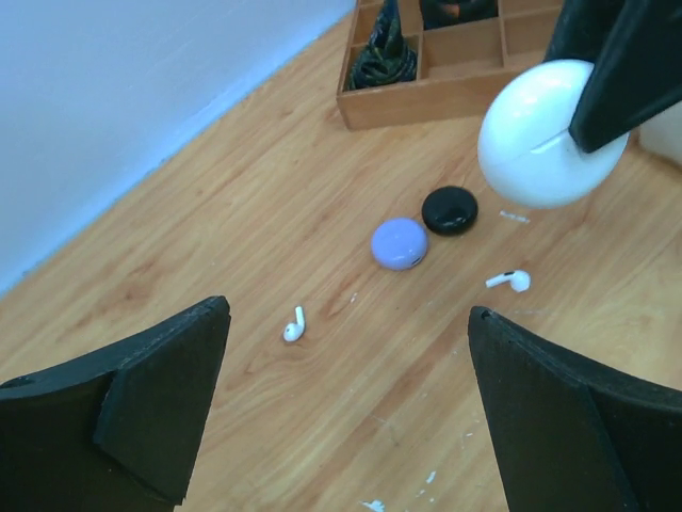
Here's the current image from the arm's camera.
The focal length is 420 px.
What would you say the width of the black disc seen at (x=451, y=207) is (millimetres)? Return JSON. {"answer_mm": 47}
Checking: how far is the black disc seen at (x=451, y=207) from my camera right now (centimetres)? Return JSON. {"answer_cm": 36.2}
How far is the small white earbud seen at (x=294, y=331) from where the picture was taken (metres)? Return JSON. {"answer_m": 0.353}
